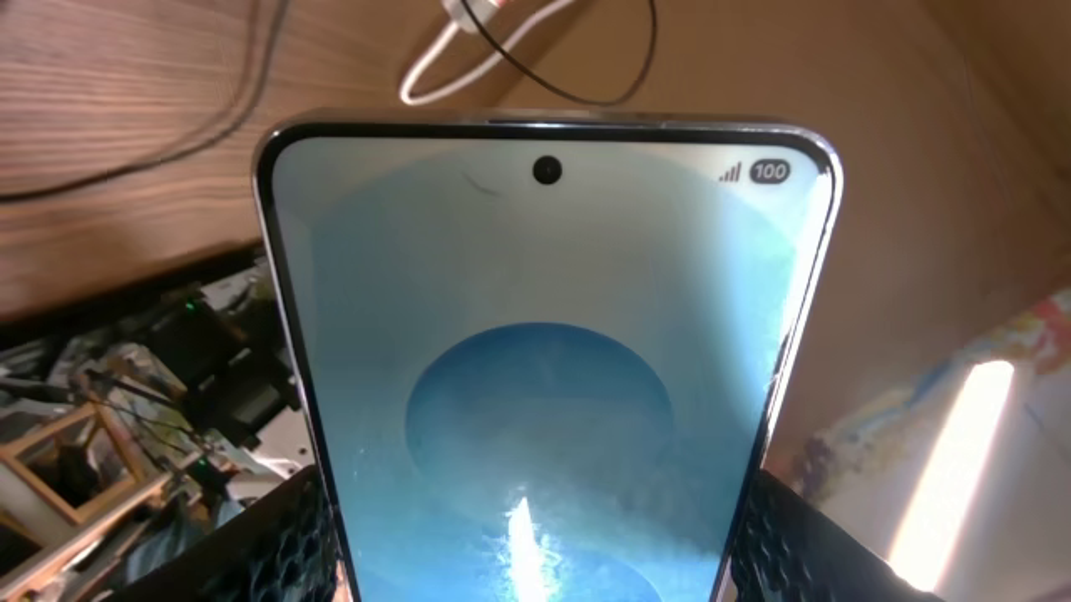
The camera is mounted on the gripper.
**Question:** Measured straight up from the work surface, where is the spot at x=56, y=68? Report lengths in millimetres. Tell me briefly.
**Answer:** Its height is 0 mm.

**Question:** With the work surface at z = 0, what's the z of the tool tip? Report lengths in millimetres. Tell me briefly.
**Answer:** The tips are 230 mm up.

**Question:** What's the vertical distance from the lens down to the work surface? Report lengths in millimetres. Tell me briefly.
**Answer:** It's 197 mm up.

